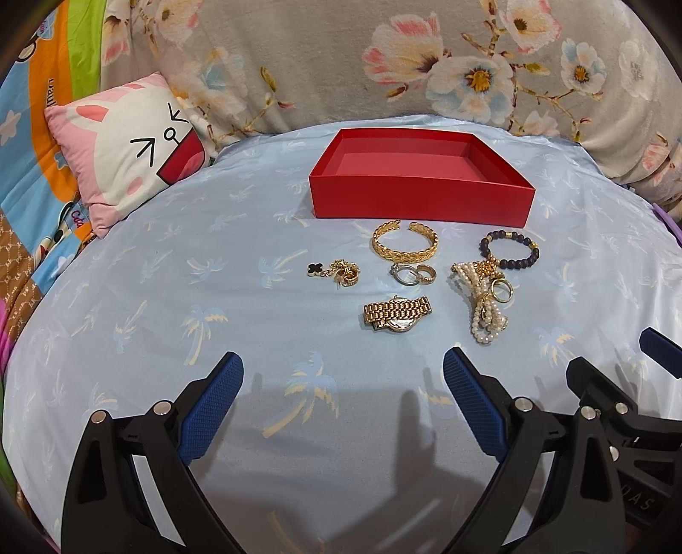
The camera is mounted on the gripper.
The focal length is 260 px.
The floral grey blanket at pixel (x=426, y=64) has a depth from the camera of 0.405 meters.
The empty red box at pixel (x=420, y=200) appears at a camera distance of 0.237 meters.
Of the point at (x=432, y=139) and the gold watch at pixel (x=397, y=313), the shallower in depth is the gold watch at pixel (x=397, y=313).
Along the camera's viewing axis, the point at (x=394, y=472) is 0.100 meters out.
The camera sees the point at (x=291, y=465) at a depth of 0.106 meters.
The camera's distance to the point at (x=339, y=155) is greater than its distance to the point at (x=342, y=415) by 0.266 meters.
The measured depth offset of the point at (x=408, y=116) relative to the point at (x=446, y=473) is 0.413 meters.
